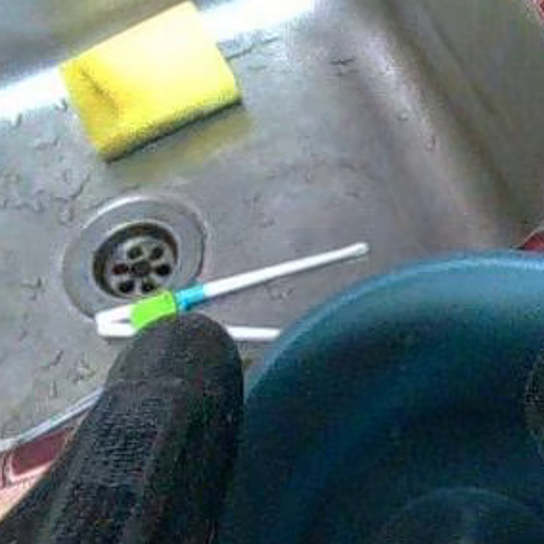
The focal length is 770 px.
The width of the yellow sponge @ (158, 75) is 0.092 m.
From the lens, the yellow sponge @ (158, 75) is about 0.460 m away.
